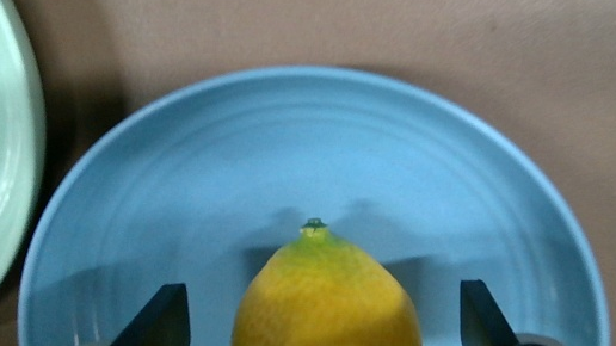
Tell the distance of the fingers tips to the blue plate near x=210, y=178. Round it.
Roughly 6 cm.
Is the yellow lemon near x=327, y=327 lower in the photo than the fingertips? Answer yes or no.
Yes.
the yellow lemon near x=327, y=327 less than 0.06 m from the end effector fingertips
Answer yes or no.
Yes.
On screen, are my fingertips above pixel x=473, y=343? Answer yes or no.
Yes.
